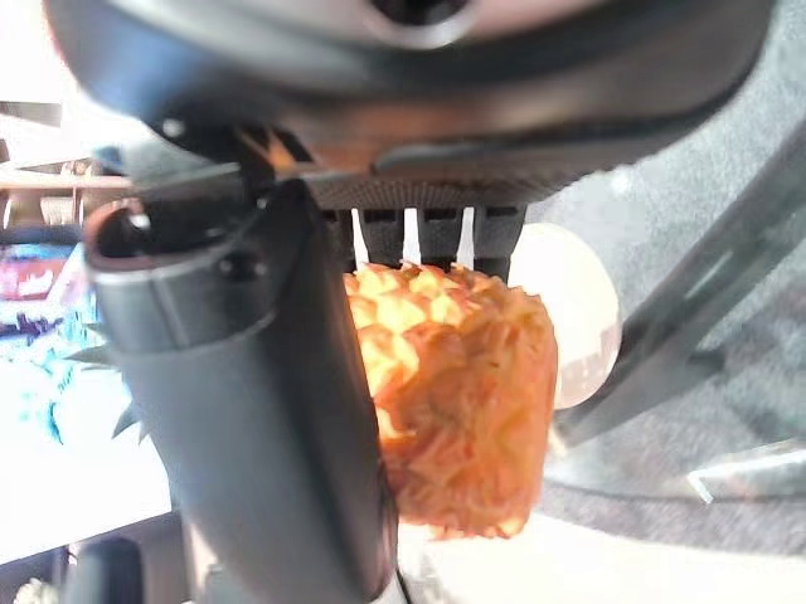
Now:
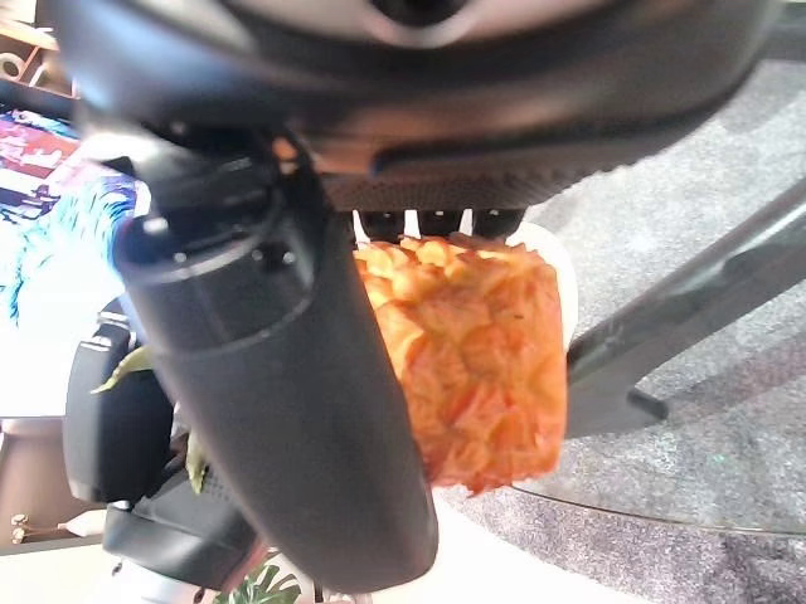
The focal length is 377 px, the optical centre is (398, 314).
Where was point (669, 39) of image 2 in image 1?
on the gripper
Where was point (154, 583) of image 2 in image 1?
out of view
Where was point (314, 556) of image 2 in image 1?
on the gripper
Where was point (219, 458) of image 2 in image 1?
on the gripper
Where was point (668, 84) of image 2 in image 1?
on the gripper
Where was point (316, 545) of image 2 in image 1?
on the gripper
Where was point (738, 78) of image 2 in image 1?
on the gripper
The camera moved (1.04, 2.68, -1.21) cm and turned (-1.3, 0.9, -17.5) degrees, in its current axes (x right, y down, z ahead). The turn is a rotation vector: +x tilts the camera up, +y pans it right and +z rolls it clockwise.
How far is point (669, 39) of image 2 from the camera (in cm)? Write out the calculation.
In image 1: it moves with the camera, so can't triangulate
Estimated depth ≈ 3.8 cm
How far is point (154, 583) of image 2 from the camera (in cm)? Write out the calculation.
In image 1: out of view, so can't triangulate
Estimated depth ≈ 13.5 cm
